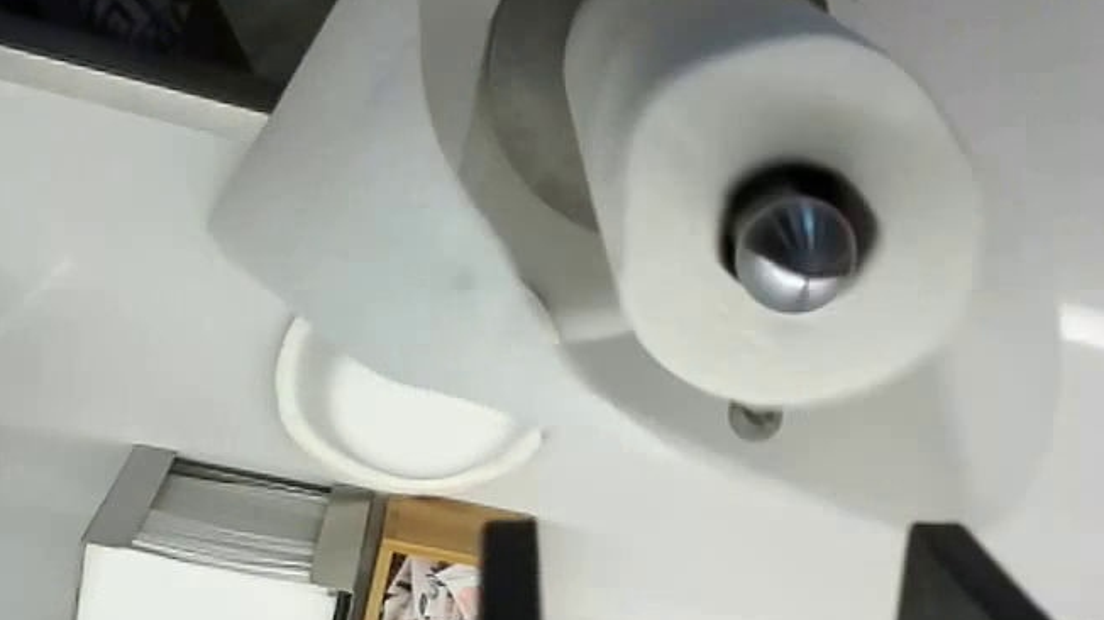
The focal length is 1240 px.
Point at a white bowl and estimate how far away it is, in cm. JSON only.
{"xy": [400, 415], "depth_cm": 66.4}
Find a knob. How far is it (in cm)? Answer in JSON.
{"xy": [796, 256], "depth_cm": 32.6}
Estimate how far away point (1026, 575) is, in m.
0.75
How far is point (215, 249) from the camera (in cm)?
65.8
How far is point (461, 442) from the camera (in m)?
0.68
